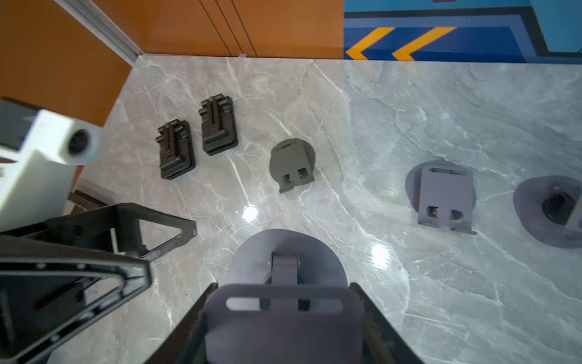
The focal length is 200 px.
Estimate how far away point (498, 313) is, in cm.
24.5
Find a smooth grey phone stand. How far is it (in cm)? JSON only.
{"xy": [292, 163], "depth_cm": 34.6}
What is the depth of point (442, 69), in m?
0.346
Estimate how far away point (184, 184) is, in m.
0.419
